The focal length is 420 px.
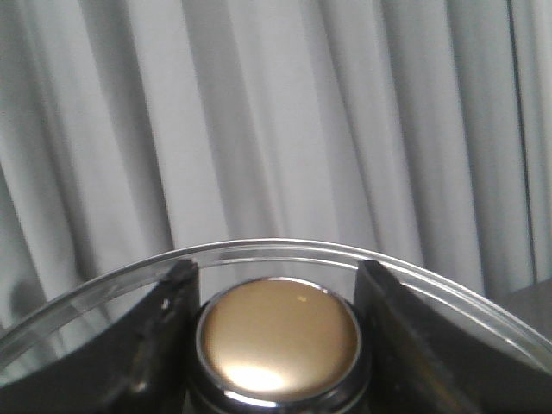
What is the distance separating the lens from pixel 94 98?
1.831 ft

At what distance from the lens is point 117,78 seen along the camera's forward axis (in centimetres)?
57.3

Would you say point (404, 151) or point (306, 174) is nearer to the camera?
point (306, 174)

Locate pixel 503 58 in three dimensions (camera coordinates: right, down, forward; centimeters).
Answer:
(38.7, -22.5, 73.3)

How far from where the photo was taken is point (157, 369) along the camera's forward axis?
0.07 meters

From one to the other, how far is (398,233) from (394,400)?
0.65 meters

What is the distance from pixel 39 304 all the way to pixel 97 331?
1.249 ft

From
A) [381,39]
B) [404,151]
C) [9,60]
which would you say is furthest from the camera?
[404,151]

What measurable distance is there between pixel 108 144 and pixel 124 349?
548mm

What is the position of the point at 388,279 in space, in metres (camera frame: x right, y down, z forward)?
(0.026, 0.021, 0.100)

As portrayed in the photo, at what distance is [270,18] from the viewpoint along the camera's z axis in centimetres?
59.2

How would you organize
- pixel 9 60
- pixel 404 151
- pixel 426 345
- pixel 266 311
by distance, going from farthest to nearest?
1. pixel 404 151
2. pixel 9 60
3. pixel 266 311
4. pixel 426 345

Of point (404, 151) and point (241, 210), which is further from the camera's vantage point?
point (404, 151)

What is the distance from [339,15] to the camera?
0.64 metres

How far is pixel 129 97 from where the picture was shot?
588mm

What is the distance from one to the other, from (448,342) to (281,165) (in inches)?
22.72

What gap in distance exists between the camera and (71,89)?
1.834ft

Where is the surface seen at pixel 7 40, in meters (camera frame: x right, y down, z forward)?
(-0.338, -0.187, 0.539)

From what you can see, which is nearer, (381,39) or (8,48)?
(8,48)

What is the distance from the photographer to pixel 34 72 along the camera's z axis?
0.56m

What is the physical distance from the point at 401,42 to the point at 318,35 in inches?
6.87

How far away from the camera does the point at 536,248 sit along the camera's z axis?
814 millimetres
